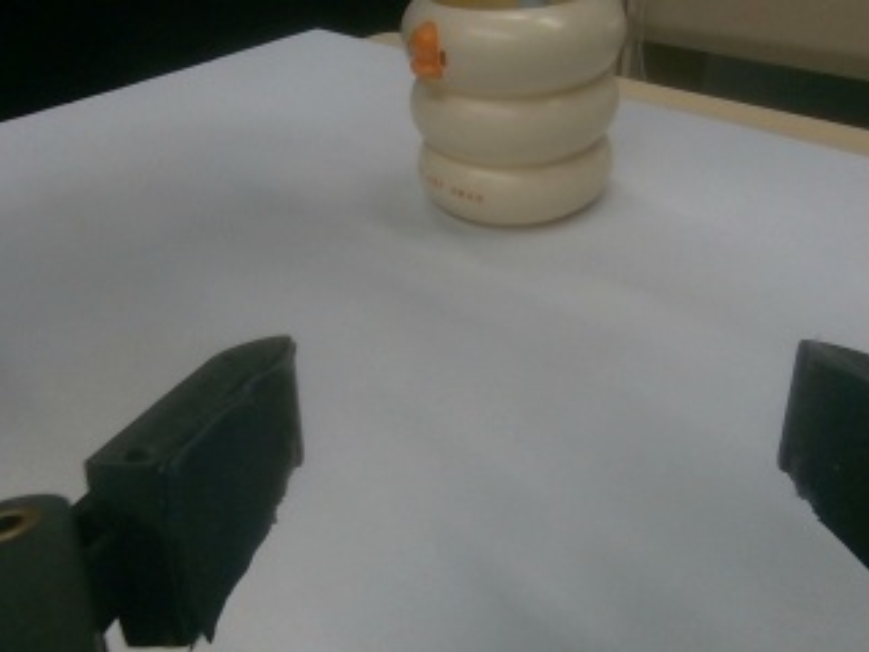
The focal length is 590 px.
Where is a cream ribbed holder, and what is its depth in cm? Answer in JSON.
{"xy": [511, 61], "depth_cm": 24.5}
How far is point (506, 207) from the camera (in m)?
0.29
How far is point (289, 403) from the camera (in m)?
0.09
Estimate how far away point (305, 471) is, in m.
0.20
